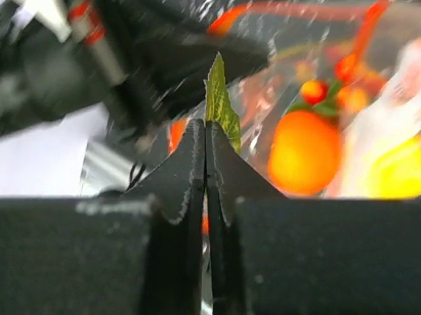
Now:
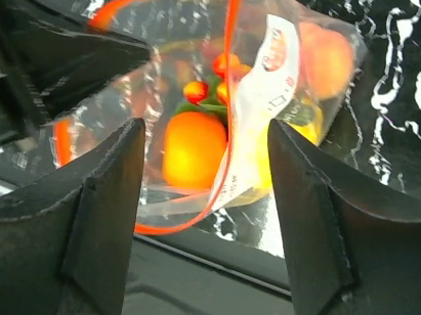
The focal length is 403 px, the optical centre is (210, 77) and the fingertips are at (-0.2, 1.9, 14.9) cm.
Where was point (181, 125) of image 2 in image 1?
[293, 125]
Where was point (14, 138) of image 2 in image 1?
[134, 134]
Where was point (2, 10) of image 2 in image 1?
[127, 19]
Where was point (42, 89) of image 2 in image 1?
[161, 90]
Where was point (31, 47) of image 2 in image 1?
[153, 52]
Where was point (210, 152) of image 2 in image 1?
[321, 159]
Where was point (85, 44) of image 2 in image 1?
[202, 52]
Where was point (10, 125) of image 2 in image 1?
[131, 121]
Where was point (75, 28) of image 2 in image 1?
[193, 35]
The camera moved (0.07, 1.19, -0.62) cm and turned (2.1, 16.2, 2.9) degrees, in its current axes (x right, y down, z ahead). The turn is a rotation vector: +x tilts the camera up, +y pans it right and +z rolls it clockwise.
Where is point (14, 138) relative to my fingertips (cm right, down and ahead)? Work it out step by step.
Match in image 1: (134, 134)
Lens distortion: small
With the camera's turn undone = (134, 134) rotated by (-2.1, -16.2, -2.9) degrees = (9, 163)
Disparity in y = 163 − 138 = 25 px
Pixels from centre = 163 − 77 = 86 px
Depth = (focal length × move down − pixels from centre × move ahead) / disparity = (403 × 1.19 − 86 × (-0.62)) / 25 = (479.57 − (-53.32)) / 25 = 532.89 / 25 = 21.3 cm
Right of the camera = (x − centre x) × depth / focal length = (14 − 210) × 21.3 / 403 = -10.4 cm
Down from the camera = (y − centre y) × depth / focal length = (138 − 77) × 21.3 / 403 = 3.2 cm
Offset = (right, down, depth) − fingertips = (-10.4, 3.2, 21.3) − (-0.2, 1.9, 14.9) = (-10.2, 1.3, 6.4) cm
Would the fingertips close on that exact spot? no
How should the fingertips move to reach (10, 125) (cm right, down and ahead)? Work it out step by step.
Match in image 1: (131, 121)
Lens distortion: small
With the camera's turn undone = (131, 121) rotated by (-2.1, -16.2, -2.9) degrees = (4, 149)
Disparity in y = 149 − 125 = 24 px
Pixels from centre = 149 − 77 = 72 px
Depth = (focal length × move down − pixels from centre × move ahead) / disparity = (403 × 1.19 − 72 × (-0.62)) / 24 = (479.57 − (-44.64)) / 24 = 524.21 / 24 = 21.8 cm
Right of the camera = (x − centre x) × depth / focal length = (10 − 210) × 21.8 / 403 = -10.8 cm
Down from the camera = (y − centre y) × depth / focal length = (125 − 77) × 21.8 / 403 = 2.6 cm
Offset = (right, down, depth) − fingertips = (-10.8, 2.6, 21.8) − (-0.2, 1.9, 14.9) = (-10.6, 0.7, 6.9) cm
Would the fingertips close on that exact spot? no
